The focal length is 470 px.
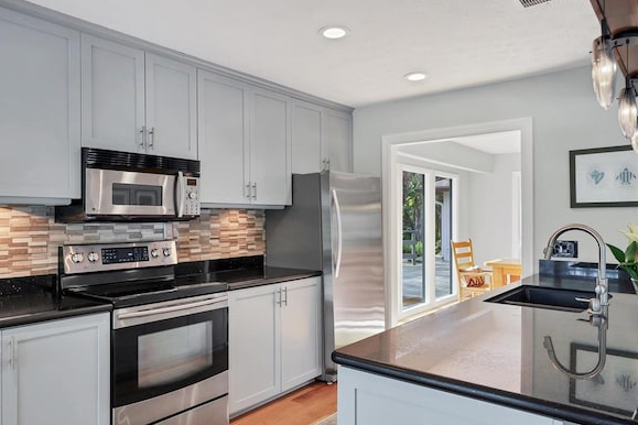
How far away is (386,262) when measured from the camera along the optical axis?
434cm

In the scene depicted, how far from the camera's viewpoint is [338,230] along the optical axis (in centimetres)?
367

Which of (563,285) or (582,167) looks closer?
(563,285)

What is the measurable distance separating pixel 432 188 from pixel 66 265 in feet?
15.8

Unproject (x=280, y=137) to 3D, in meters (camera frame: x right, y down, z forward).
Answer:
(-0.31, -0.60, 3.76)

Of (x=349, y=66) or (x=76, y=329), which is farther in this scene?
(x=349, y=66)

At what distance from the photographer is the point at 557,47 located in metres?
2.90

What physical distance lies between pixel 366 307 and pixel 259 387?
3.88 feet

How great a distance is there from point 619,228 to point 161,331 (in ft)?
9.82

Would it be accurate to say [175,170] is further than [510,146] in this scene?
No

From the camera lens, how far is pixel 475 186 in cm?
778

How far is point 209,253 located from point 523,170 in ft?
8.07

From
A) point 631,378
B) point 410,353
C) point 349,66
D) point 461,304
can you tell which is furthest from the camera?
point 349,66

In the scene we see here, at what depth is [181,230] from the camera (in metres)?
3.35

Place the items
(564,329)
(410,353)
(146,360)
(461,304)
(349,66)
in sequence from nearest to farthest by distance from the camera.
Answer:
(410,353) → (564,329) → (461,304) → (146,360) → (349,66)

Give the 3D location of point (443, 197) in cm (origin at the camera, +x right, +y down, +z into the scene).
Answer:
(187, -22, 707)

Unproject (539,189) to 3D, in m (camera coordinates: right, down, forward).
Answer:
(1.63, -0.17, 3.48)

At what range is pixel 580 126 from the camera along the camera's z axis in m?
3.31

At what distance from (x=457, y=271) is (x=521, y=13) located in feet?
13.7

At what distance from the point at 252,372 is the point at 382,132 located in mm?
2387

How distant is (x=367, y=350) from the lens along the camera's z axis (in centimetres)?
139

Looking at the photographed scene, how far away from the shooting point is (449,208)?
7.21 meters

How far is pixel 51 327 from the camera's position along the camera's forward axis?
2123mm
